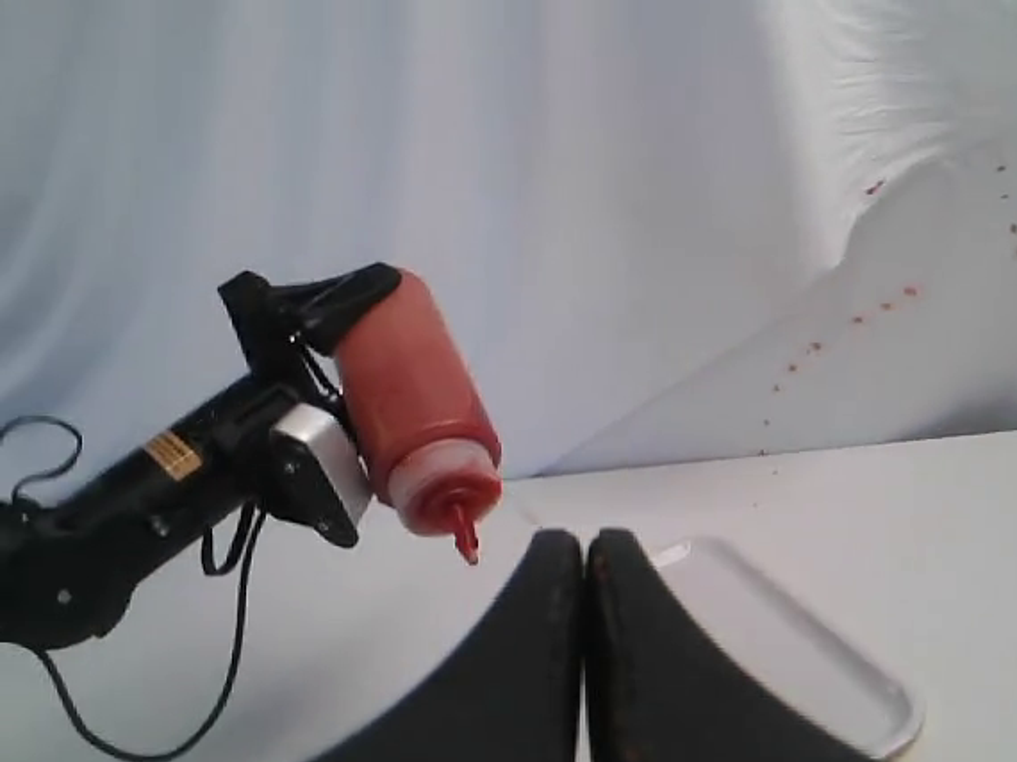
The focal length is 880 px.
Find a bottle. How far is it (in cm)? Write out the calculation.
Pixel: (411, 404)
Endpoints: (359, 450), (479, 398)
Apparent size = √((479 - 359)² + (450 - 398)²) = 131 px
Actual size ≈ 6.4 cm
Depth = focal length · actual size / apparent size = 880 · 6.4 / 131 = 43.0 cm
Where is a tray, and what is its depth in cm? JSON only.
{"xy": [802, 652], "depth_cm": 52.4}
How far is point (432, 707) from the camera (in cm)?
7.2
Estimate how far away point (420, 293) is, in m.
0.48
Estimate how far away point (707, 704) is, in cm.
7.3
